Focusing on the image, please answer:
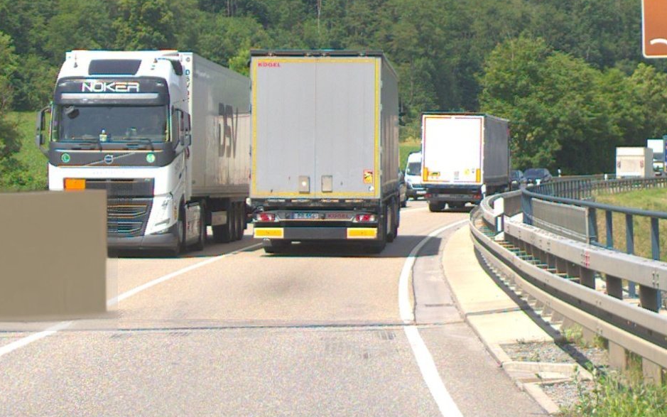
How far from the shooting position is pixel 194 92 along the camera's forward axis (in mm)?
47010

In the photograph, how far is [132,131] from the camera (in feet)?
153

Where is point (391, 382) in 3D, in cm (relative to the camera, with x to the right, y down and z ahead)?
(44, 130, 1834)

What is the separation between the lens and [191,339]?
22.7 meters

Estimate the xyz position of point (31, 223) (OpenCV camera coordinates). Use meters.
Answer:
(-6.32, 0.31, 50.84)

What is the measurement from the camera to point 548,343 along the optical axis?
21.7m

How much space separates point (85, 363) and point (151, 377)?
1428mm

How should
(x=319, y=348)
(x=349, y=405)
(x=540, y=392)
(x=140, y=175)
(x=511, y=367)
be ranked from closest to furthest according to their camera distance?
1. (x=349, y=405)
2. (x=540, y=392)
3. (x=511, y=367)
4. (x=319, y=348)
5. (x=140, y=175)

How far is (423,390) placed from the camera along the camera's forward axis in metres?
17.5

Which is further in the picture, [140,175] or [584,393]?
[140,175]

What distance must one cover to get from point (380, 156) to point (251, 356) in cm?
2563

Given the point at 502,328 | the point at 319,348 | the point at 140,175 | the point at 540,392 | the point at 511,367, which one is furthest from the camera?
the point at 140,175

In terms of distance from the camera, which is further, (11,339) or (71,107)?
(71,107)

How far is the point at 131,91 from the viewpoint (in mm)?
46616

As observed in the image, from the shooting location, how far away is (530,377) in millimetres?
18993

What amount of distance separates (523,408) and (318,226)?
3025 centimetres

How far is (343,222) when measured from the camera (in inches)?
1907

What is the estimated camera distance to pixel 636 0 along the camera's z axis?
72.2ft

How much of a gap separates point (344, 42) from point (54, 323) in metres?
21.3

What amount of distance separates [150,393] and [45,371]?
2.22 m

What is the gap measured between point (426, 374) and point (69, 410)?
14.1 feet

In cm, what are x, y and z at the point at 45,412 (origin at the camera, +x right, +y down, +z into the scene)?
(-185, 130, 1556)

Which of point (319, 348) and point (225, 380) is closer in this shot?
point (225, 380)
